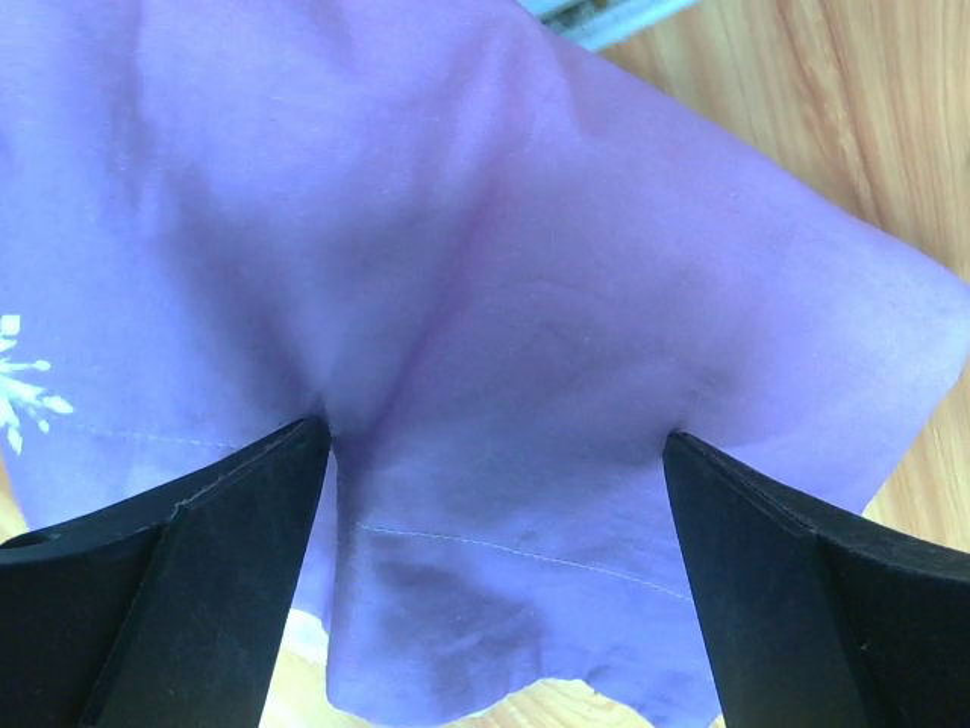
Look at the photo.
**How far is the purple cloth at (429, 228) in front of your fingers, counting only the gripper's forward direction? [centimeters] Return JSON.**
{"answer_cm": 1.7}

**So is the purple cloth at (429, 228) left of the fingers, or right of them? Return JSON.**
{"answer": "left"}

